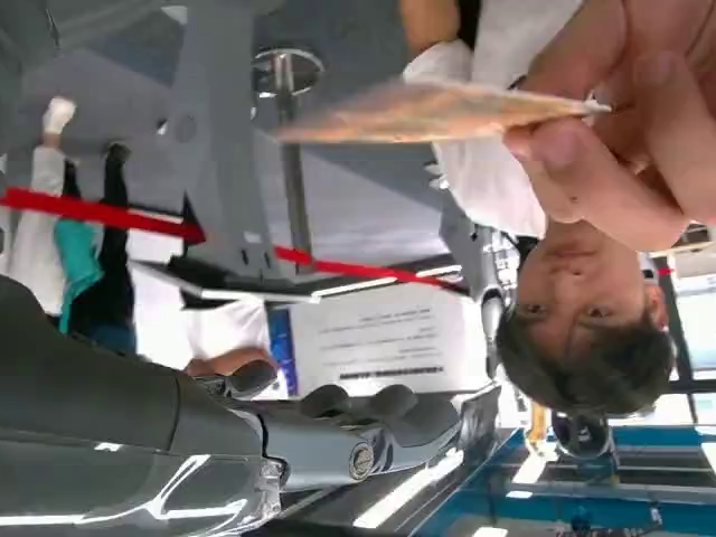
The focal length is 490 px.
Is distance camera to the spot at pixel 331,100 smaller than 1 metre? Return a boolean. False
Looking at this photo, what's the depth of the spot at pixel 195,318? Reply in plain English. The distance between the lens and the spot at pixel 195,318 is 2.06 metres.
Please tell me the depth of the spot at pixel 82,245 as seen from the camera. Reply in plain English. The spot at pixel 82,245 lies at roughly 1.90 metres from the camera.
At what distance from the camera does the spot at pixel 49,231 appear? Reply in plain English. The spot at pixel 49,231 lies at roughly 1.81 metres from the camera.
need distance the spot at pixel 200,318 to the spot at pixel 539,430
Reply in plain English. A string stretched from the spot at pixel 200,318 to the spot at pixel 539,430 would measure 1.41 metres.
What is the distance between the camera and the spot at pixel 200,318? Reply in plain English. From the lens, the spot at pixel 200,318 is about 2.05 metres away.
What's the camera depth reading for the spot at pixel 539,430? Reply in plain English. The distance between the camera and the spot at pixel 539,430 comes out to 1.78 metres.
Not the pixel distance, the real one: how far is the spot at pixel 49,231 from the spot at pixel 195,318? Reply in plain English. The distance of the spot at pixel 49,231 from the spot at pixel 195,318 is about 0.66 metres.
